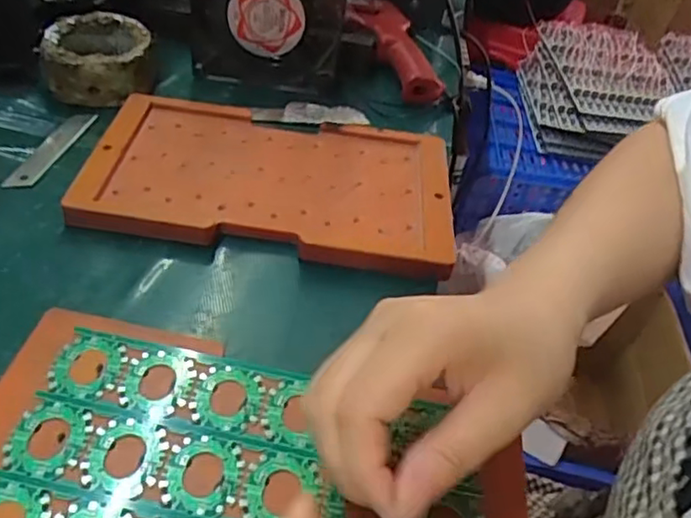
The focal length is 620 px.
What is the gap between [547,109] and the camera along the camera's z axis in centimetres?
110.1

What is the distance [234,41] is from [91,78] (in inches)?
4.64

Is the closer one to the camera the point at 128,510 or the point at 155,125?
the point at 128,510

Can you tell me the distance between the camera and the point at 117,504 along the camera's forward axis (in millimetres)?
244

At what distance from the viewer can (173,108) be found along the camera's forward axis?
45.7 centimetres

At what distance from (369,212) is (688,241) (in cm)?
17.7

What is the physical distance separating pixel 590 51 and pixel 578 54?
0.107 ft

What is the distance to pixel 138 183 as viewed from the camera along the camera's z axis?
0.393m

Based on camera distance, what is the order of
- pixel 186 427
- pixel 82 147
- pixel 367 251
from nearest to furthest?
1. pixel 186 427
2. pixel 367 251
3. pixel 82 147

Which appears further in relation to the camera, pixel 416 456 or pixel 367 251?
pixel 367 251

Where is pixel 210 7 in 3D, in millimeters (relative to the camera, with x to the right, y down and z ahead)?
(-117, -218, 534)

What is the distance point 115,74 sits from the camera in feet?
1.485

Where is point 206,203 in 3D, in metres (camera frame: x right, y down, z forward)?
(-0.088, -0.035, 0.390)

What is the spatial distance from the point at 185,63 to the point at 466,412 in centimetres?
40.1

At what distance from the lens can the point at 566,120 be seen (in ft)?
3.543

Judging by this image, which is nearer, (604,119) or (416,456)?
(416,456)

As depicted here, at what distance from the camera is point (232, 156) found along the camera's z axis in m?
0.431

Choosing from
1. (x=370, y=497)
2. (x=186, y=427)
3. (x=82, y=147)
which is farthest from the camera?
(x=82, y=147)

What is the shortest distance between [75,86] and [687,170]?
0.402 metres

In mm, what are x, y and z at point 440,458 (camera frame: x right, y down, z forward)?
(32, 68, 216)

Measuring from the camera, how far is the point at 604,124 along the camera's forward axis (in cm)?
106.6

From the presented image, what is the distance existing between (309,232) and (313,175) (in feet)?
0.202

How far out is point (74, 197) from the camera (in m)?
0.363
